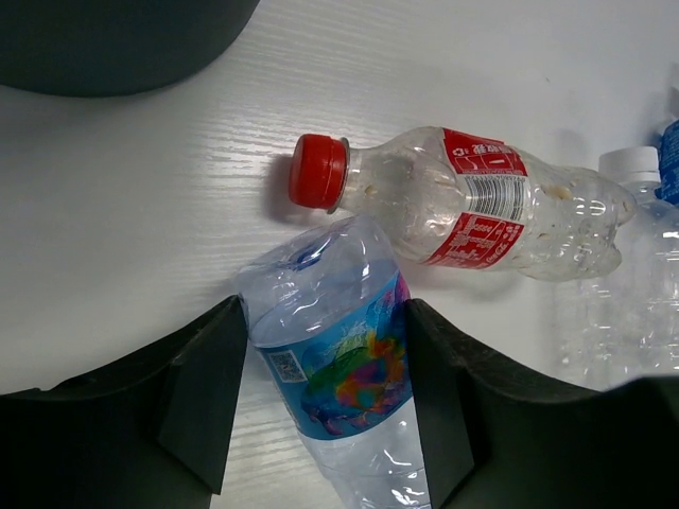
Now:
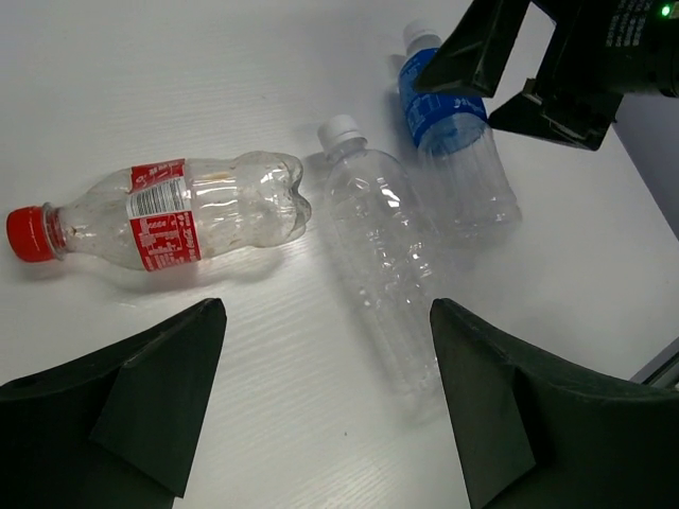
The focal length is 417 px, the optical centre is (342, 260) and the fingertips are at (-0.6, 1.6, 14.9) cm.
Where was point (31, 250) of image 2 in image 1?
[308, 190]
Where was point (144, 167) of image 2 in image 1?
[463, 136]
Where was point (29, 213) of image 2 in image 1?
[330, 147]
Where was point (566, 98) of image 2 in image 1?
out of view
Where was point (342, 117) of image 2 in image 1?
[651, 152]
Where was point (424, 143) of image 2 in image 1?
out of view
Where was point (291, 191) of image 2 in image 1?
[611, 233]
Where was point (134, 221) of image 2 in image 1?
[465, 215]
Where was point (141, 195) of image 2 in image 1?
[480, 184]
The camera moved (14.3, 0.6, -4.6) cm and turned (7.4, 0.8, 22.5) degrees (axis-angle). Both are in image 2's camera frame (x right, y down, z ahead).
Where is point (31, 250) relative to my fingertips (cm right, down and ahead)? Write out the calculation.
Same point in image 1: (308, 190)
Lens distortion: small
With the camera's turn undone = (308, 190) rotated by (-7.4, -0.8, -22.5) degrees = (289, 262)
Shift in x = 289 - 31 = 258 px
Pixels from centre = 289 - 342 = -53 px
Depth = (focal length * move right - pixels from centre * move ahead) / shift = (417 * 14.3 - (-53) * (-4.6)) / 258 = (5963.1 - 243.8) / 258 = 5719.3 / 258 = 22.2 cm
Right of the camera ≈ -16.8 cm
Down from the camera ≈ -0.5 cm
From the fingertips = (right, down, depth) - fingertips = (-16.8, -0.5, 22.2) - (-0.6, 1.6, 14.9) = (-16.2, -2.1, 7.3) cm
Is that point where the fingertips would close? no
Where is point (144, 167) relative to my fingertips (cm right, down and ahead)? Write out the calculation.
Same point in image 1: (463, 136)
Lens distortion: small
With the camera's turn undone = (463, 136) rotated by (-7.4, -0.8, -22.5) degrees = (409, 158)
Shift in x = 409 - 144 = 265 px
Pixels from centre = 409 - 342 = 67 px
Depth = (focal length * move right - pixels from centre * move ahead) / shift = (417 * 14.3 - 67 * (-4.6)) / 265 = (5963.1 - (-308.2)) / 265 = 6271.3 / 265 = 23.7 cm
Right of the camera ≈ -11.4 cm
Down from the camera ≈ -5.4 cm
From the fingertips = (right, down, depth) - fingertips = (-11.4, -5.4, 23.7) - (-0.6, 1.6, 14.9) = (-10.8, -7.0, 8.8) cm
Is that point where the fingertips would close? no
